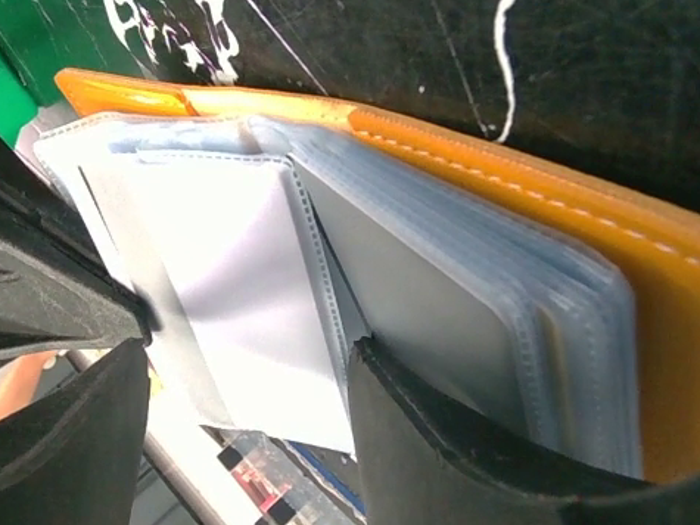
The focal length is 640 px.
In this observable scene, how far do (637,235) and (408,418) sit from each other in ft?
0.132

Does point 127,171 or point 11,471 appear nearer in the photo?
point 11,471

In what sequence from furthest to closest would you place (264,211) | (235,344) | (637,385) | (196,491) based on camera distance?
1. (196,491)
2. (235,344)
3. (264,211)
4. (637,385)

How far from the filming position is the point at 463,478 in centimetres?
6.8

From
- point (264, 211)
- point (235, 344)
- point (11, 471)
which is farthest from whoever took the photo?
point (235, 344)

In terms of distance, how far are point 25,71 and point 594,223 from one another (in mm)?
254

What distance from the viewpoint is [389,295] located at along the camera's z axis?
0.112 meters

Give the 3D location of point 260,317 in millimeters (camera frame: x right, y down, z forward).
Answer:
(-21, 13, 147)

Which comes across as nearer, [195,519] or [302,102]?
[302,102]

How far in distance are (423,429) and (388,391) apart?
1.7 centimetres

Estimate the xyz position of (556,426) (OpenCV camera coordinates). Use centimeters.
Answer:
(2.8, 2.3, 9.2)

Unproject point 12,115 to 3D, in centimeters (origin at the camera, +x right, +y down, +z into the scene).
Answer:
(-15.5, -6.8, 27.5)

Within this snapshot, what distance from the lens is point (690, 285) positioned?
0.070 metres

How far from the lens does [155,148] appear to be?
130 mm

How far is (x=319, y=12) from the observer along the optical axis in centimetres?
8.8

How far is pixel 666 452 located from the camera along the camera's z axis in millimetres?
92

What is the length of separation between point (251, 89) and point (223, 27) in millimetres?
13

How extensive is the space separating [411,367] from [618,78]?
0.072 m

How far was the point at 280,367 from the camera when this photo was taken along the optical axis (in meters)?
0.157

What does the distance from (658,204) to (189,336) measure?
4.58 inches

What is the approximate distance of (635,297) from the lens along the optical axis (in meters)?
0.078

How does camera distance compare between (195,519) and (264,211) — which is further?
(195,519)

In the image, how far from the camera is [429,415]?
0.314 ft
